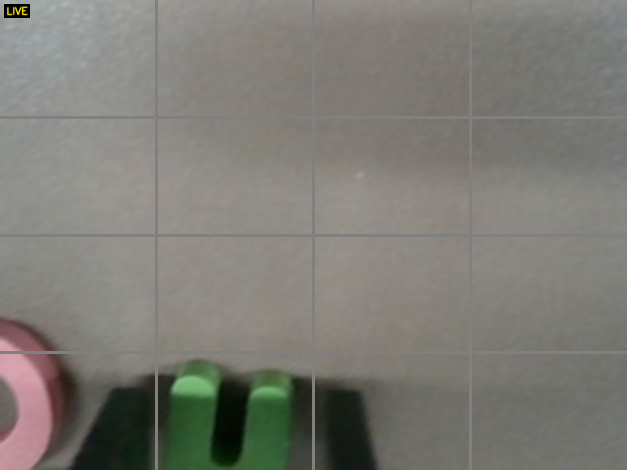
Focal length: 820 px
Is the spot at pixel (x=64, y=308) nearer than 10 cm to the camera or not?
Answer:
no
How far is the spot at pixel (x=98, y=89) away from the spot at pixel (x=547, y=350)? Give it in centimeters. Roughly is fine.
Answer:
about 10 cm
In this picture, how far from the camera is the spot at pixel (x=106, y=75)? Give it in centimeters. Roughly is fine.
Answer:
about 15 cm
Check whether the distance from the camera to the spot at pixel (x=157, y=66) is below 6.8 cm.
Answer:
no
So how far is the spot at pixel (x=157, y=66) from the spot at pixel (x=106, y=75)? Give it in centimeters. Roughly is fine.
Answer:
about 1 cm
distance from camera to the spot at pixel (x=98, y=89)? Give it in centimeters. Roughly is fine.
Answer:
about 15 cm
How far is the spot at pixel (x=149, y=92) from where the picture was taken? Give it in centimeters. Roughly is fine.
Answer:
about 15 cm
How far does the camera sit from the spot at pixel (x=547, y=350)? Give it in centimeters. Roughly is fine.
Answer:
about 16 cm
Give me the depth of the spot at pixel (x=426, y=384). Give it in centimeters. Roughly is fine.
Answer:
about 16 cm
